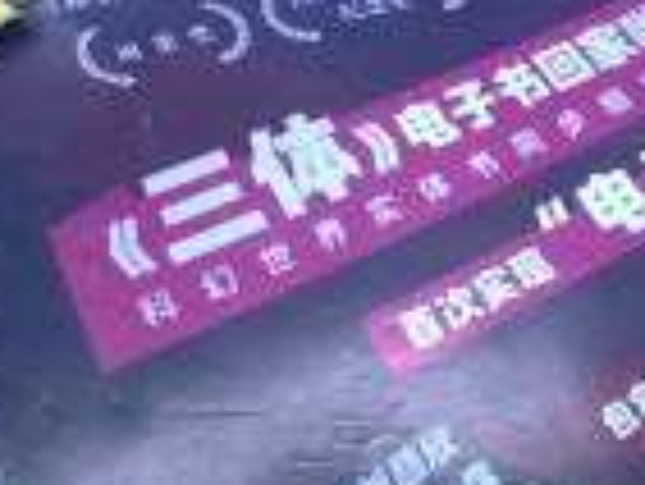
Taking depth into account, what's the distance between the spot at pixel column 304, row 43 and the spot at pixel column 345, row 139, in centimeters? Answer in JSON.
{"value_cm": 2.2}
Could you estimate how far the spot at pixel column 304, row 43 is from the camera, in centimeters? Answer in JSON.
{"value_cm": 17.3}
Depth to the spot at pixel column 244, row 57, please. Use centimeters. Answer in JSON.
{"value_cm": 16.9}
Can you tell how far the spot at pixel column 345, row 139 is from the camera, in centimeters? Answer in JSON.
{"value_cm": 16.2}
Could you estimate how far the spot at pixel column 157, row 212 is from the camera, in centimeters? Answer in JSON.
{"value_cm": 14.7}
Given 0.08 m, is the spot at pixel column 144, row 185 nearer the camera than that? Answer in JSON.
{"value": false}
